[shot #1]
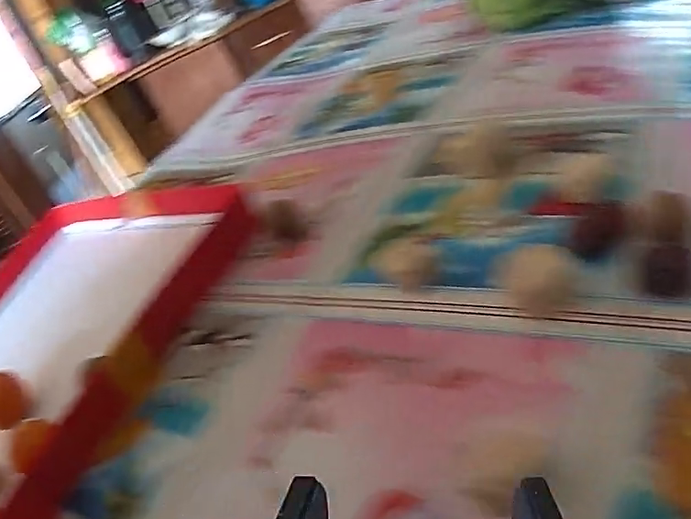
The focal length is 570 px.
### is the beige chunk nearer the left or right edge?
right

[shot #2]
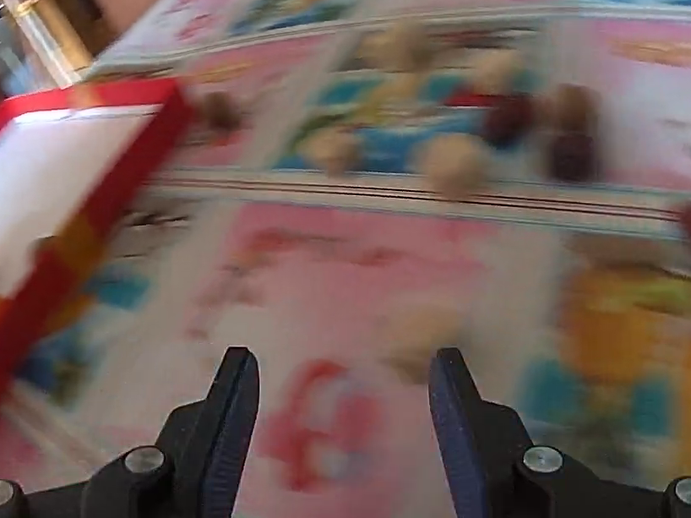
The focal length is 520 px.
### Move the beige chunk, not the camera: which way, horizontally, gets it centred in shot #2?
left

